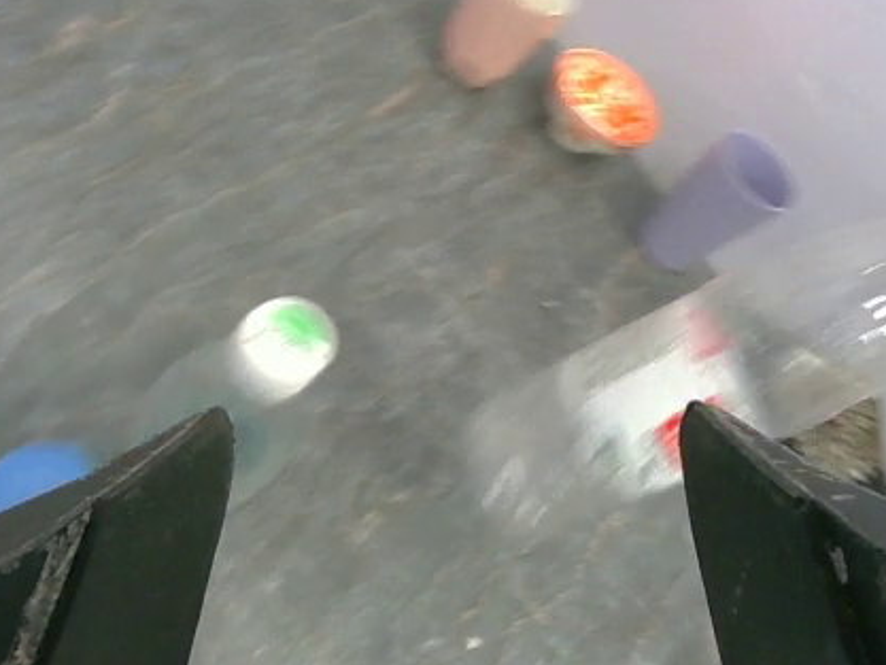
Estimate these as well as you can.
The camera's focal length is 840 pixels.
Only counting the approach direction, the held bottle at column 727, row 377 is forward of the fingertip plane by 8.6 cm.
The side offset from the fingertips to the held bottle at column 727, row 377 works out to 9.4 cm right.
